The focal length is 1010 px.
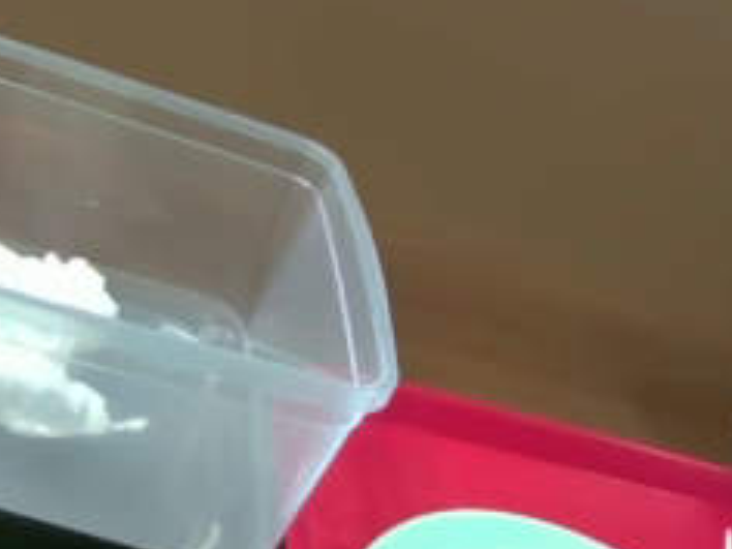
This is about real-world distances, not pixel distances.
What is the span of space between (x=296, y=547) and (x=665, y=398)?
0.32 m

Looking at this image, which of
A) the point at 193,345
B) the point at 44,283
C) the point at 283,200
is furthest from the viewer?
the point at 283,200

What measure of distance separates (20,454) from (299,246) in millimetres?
166

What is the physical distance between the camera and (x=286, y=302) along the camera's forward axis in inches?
16.09

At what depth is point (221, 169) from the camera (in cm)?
42.2

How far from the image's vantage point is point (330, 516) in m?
0.39

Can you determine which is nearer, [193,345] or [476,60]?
[193,345]

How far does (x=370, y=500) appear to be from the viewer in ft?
1.35

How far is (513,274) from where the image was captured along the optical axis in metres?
0.69

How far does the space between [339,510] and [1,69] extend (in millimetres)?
222

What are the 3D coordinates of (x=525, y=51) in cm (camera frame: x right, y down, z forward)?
(9.1, -13.2, 61.3)

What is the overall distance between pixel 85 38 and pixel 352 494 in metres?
0.32

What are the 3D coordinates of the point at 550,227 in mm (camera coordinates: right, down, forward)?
(116, -30, 674)

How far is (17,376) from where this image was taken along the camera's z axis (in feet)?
0.86

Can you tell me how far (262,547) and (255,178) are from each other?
0.17 m

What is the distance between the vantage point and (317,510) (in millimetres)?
392

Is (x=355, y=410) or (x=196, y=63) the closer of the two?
(x=355, y=410)

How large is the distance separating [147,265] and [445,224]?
0.864ft

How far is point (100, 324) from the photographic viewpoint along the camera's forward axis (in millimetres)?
251

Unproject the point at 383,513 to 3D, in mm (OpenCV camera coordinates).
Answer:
(5, 96, 407)

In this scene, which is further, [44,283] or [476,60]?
[476,60]

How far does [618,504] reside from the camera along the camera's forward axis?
487 mm

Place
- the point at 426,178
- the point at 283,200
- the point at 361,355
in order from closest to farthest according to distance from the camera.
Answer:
the point at 361,355 < the point at 283,200 < the point at 426,178
